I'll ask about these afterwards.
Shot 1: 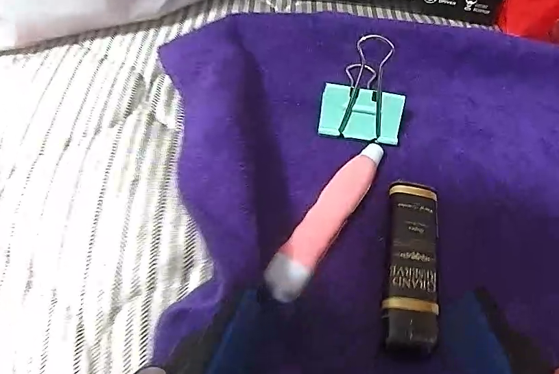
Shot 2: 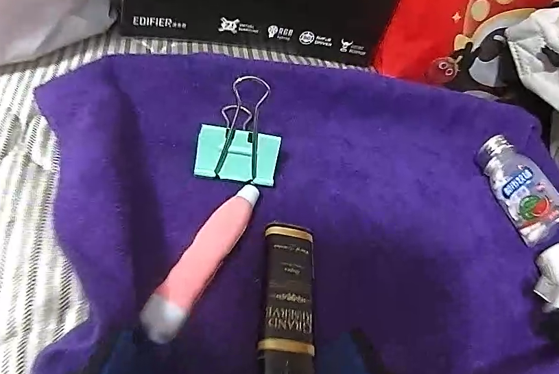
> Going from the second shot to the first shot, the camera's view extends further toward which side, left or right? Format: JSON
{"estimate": "left"}
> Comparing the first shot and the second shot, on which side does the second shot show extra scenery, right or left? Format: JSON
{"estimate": "right"}
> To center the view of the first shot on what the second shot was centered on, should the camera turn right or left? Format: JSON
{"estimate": "right"}
